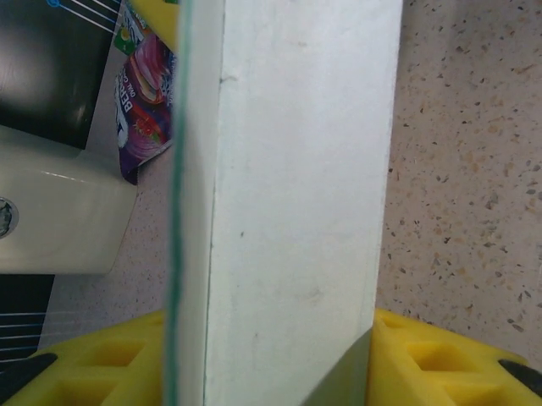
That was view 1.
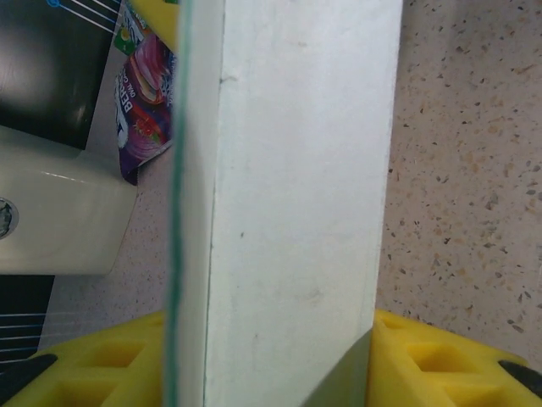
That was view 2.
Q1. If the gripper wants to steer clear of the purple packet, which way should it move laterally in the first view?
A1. right

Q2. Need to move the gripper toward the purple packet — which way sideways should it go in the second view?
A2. left

